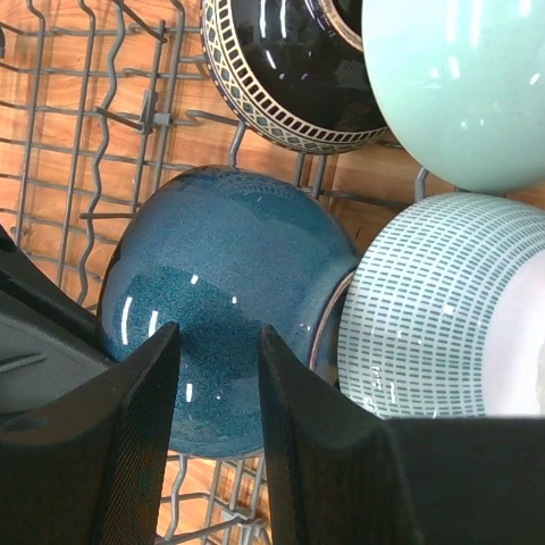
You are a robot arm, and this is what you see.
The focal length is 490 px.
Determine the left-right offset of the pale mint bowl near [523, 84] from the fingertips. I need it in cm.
8.8 cm right
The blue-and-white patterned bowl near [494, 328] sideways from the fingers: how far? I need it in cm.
8.0 cm right
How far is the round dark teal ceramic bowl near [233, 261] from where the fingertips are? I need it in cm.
around 2.3 cm
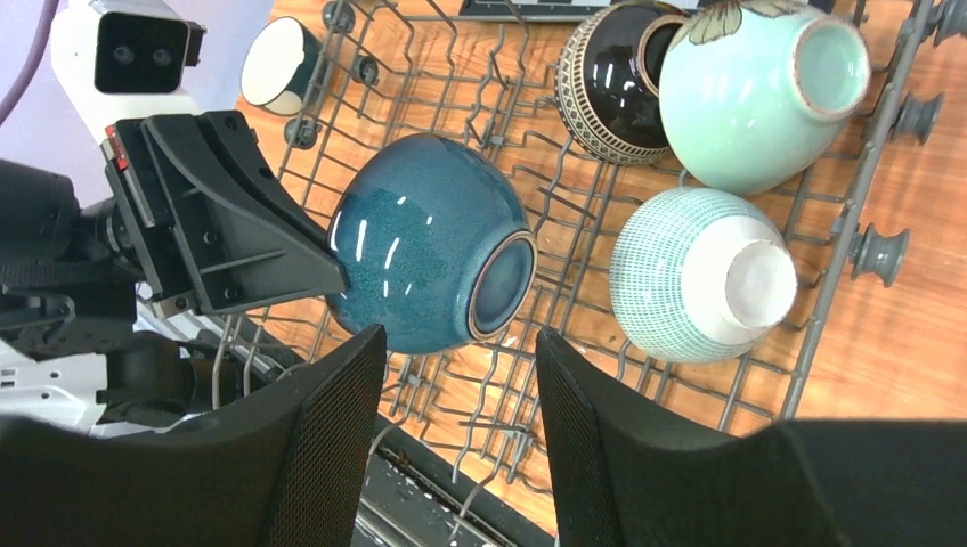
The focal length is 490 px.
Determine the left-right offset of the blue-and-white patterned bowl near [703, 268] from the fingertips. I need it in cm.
12.3 cm right
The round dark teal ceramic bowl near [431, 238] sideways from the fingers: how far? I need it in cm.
1.5 cm left
